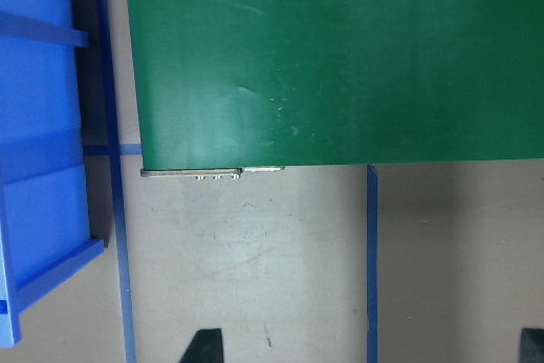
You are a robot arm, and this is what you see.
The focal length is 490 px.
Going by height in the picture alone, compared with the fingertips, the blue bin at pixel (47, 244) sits higher.
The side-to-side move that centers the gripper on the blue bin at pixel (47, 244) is 247 mm to the left.
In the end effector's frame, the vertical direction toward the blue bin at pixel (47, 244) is down.
